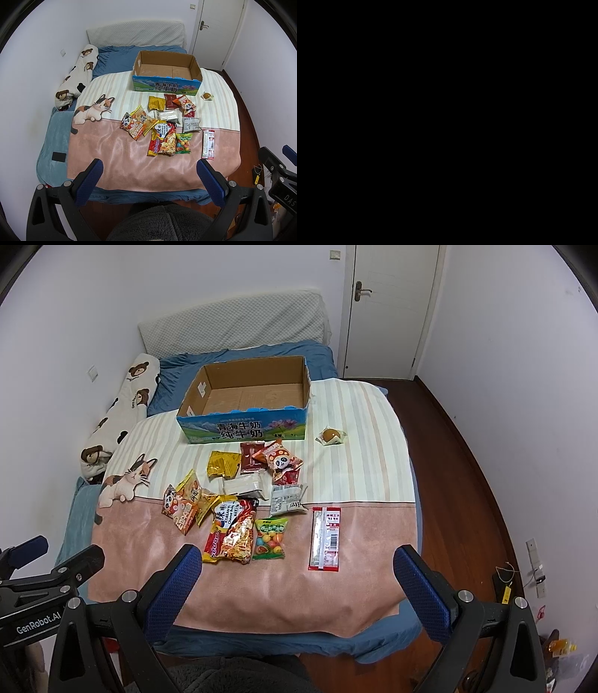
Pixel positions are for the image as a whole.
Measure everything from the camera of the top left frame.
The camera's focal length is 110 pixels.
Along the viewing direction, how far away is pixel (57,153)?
0.674 m.
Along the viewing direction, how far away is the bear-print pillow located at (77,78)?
0.996 m.
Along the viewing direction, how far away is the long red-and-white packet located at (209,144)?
0.469 m.
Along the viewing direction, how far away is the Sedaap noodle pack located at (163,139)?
0.491 m.
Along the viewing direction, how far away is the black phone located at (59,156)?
0.665 m.
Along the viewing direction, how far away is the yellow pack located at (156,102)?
0.558 m.
